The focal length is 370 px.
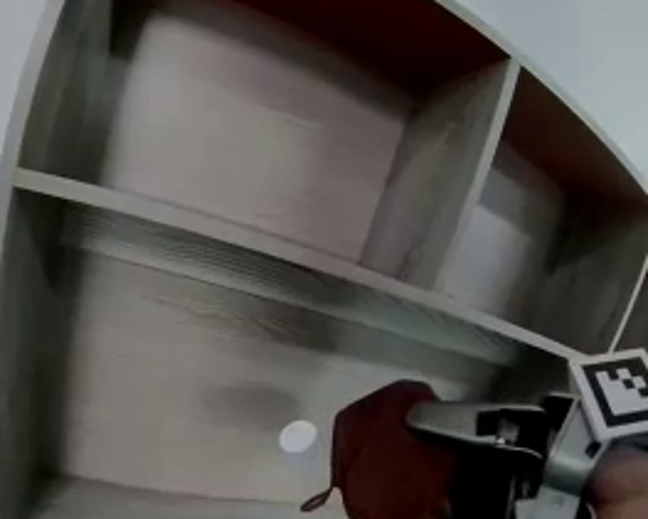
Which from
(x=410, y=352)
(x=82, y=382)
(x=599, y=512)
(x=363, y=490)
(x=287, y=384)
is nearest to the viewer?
(x=599, y=512)

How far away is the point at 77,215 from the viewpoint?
0.968 feet

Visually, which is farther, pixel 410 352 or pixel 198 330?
pixel 410 352

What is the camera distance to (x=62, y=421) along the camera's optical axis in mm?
322

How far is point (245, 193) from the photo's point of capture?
14.33 inches

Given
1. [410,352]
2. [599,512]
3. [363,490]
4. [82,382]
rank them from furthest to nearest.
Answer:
[410,352], [82,382], [363,490], [599,512]

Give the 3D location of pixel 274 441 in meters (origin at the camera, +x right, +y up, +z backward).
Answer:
(-0.058, -0.226, -0.421)

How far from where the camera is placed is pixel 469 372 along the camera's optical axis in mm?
510

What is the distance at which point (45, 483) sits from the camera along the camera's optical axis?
29.8 centimetres

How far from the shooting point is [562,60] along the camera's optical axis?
48.6 centimetres

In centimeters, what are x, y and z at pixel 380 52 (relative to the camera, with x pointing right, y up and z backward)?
(5.8, 20.3, -36.0)

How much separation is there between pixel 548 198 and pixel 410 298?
0.355m

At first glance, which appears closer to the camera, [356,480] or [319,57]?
[356,480]

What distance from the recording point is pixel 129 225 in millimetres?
314

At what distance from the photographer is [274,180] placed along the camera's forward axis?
1.223 feet

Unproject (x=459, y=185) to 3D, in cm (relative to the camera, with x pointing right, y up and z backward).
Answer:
(11.0, 6.2, -30.5)

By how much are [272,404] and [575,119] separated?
44.0cm

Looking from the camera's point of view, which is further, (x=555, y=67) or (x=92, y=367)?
(x=555, y=67)

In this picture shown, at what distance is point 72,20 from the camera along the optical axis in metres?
0.199

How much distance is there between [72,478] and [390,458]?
1.211ft

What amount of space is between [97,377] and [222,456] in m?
0.181

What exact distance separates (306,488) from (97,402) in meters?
0.306

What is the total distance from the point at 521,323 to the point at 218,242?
1.467ft
